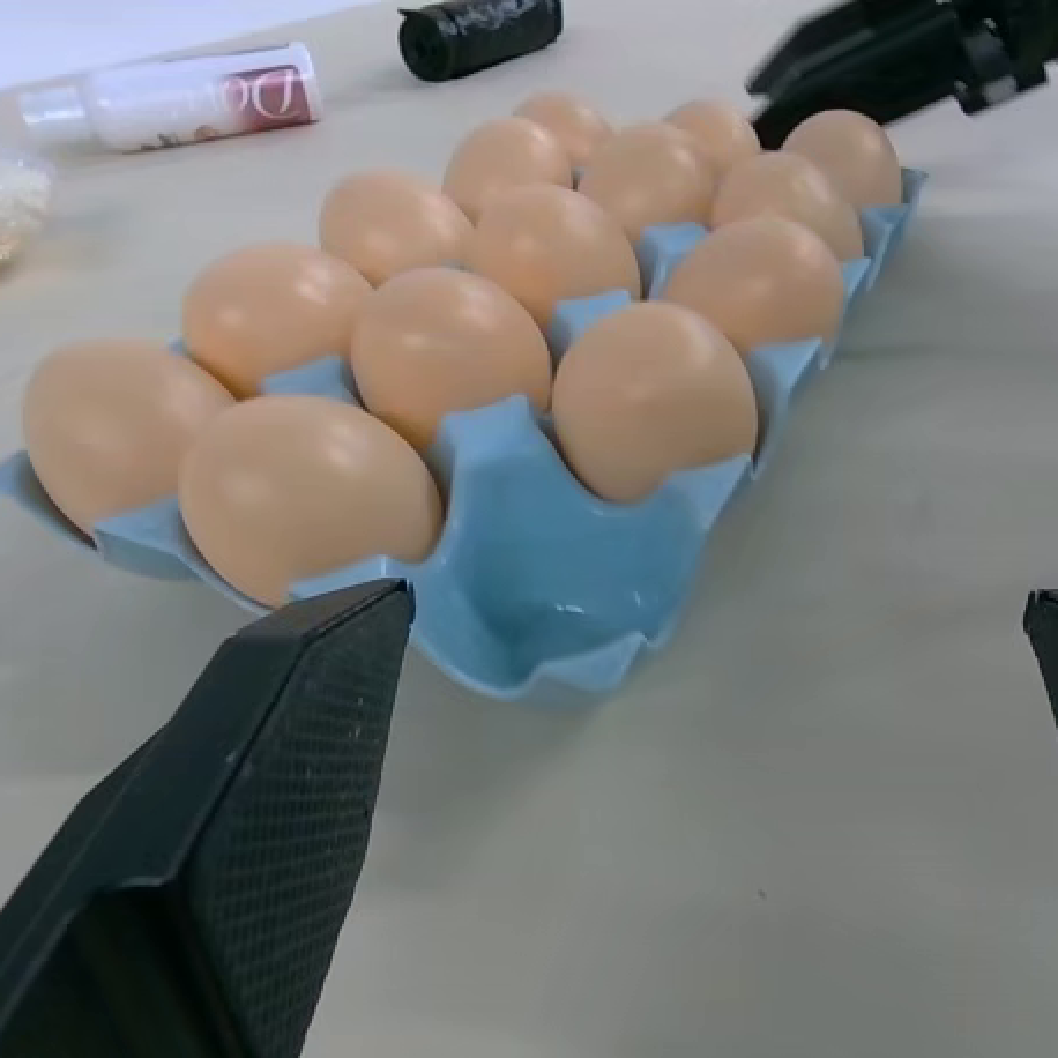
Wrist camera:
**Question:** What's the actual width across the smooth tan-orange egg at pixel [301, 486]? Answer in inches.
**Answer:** 1.5

